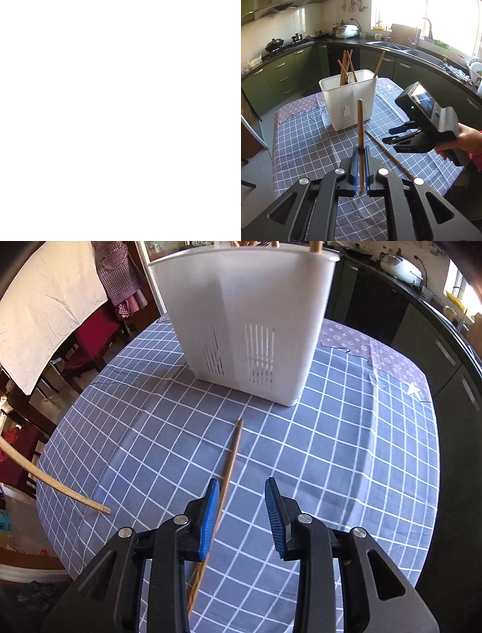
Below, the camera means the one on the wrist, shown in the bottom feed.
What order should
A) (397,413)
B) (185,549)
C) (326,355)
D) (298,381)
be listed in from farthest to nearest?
(326,355) > (397,413) > (298,381) > (185,549)

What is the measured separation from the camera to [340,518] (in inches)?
5.61

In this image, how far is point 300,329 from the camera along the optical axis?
0.10 m

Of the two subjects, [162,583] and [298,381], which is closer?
[162,583]

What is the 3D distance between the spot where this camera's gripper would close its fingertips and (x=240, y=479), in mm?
39

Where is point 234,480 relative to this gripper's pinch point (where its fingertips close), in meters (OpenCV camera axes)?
(-0.006, 0.001, 0.039)

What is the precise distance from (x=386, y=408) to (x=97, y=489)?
38.4 cm

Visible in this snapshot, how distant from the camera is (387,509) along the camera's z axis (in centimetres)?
13.7

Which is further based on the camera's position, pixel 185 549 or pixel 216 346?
pixel 216 346

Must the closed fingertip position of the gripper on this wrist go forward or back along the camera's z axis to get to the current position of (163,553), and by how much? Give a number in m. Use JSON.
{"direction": "back", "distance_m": 0.072}

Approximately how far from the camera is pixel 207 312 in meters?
0.12

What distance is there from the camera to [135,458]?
18.6cm

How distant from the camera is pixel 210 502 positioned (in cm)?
9.5

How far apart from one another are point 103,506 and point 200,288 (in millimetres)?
231

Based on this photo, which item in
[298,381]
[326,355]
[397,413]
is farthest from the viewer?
[326,355]

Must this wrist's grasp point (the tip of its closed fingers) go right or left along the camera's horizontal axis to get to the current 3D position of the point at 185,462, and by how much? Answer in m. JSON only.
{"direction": "left", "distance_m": 0.056}

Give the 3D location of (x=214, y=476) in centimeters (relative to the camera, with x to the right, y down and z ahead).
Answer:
(-2.4, 3.5, 17.1)

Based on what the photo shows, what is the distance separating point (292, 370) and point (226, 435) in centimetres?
9.1

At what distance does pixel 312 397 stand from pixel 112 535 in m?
0.28

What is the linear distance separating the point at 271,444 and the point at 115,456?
18.4 cm

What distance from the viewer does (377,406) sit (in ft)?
0.61

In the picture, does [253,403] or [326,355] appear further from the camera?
[326,355]

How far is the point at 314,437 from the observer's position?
17.9cm

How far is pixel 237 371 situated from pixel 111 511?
0.21 meters

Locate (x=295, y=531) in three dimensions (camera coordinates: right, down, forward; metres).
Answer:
(0.025, 0.040, 0.073)

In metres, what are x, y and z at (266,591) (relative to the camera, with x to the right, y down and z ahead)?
(0.023, 0.133, 0.122)

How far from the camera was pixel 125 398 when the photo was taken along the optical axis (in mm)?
228
